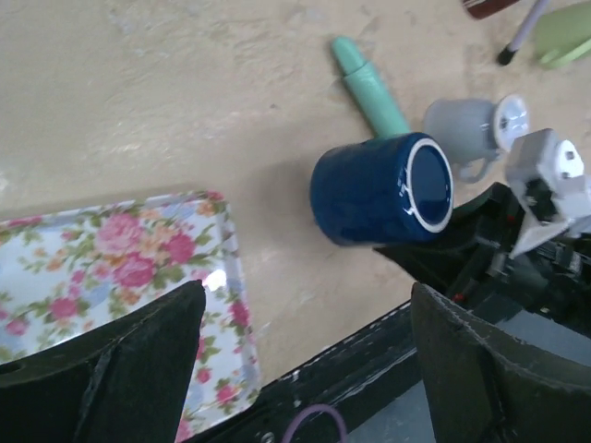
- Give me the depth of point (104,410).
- About 8.4 cm
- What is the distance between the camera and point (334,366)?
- About 44.4 cm
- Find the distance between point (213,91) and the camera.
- About 35.7 cm
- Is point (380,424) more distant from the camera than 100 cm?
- No
